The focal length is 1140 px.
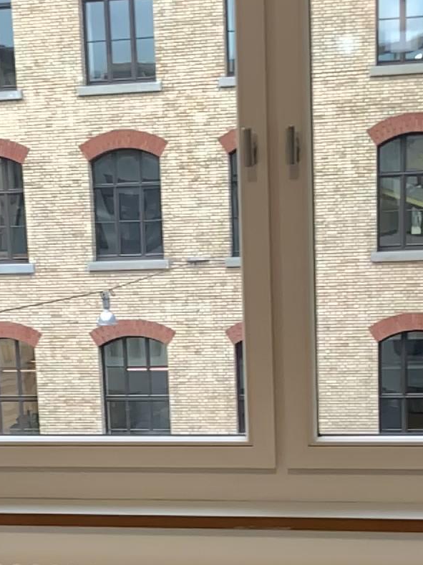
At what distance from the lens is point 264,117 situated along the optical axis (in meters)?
2.45

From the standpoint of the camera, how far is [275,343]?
98.6 inches

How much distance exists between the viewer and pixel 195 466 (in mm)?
2547

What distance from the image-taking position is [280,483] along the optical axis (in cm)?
251

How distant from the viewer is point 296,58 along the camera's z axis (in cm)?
249

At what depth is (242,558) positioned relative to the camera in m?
2.47
